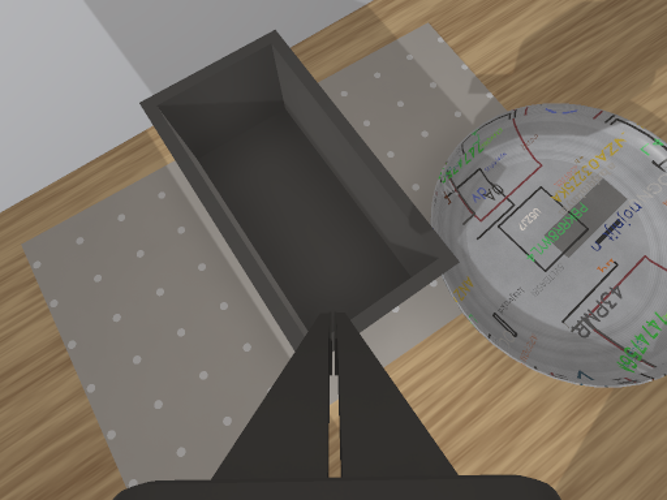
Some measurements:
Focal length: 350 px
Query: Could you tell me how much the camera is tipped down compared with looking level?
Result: 75 deg
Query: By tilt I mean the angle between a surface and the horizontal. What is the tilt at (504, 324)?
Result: 26 deg
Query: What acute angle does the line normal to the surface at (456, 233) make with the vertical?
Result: 24 deg
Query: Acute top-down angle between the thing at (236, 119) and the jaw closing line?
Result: 57 deg
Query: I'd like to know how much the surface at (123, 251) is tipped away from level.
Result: 0 deg
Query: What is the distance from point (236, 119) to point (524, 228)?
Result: 9.7 in
